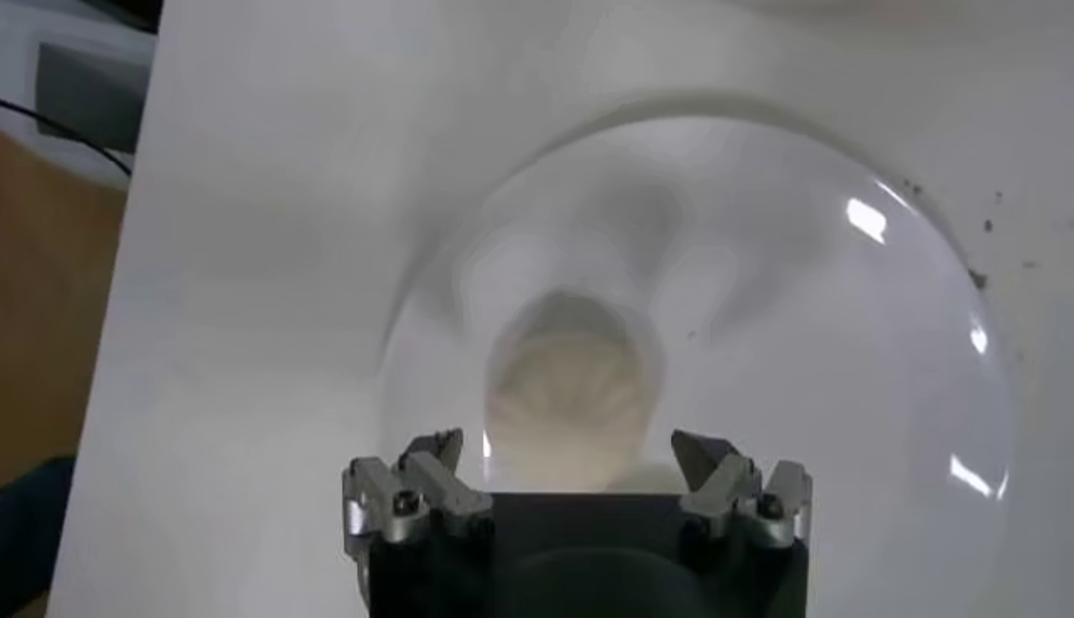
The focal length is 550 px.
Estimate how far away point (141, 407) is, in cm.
28.2
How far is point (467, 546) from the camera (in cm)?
14.2
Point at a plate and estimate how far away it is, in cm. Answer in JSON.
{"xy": [777, 279], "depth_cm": 28.8}
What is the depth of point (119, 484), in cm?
28.2
